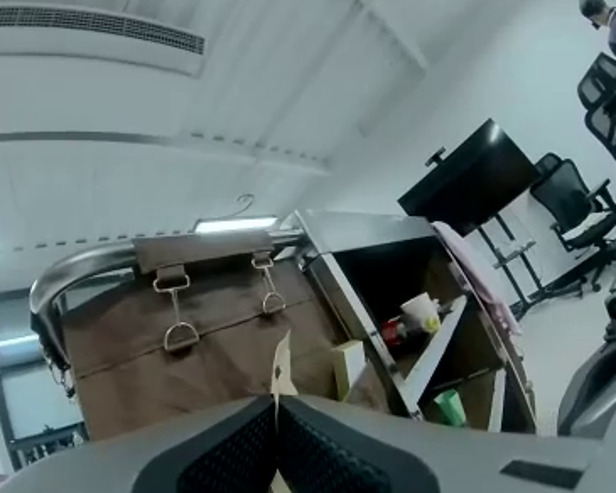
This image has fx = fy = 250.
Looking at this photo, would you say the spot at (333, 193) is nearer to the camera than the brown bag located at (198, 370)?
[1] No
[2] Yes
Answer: [1] No
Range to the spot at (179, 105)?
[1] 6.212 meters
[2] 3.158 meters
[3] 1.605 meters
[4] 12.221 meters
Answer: [3] 1.605 meters
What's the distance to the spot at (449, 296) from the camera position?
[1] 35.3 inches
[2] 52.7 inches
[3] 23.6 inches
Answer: [1] 35.3 inches
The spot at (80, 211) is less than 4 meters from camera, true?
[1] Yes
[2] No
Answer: [1] Yes
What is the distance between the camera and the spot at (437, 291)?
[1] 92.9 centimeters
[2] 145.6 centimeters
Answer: [1] 92.9 centimeters
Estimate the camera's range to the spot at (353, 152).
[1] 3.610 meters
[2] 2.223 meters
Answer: [1] 3.610 meters
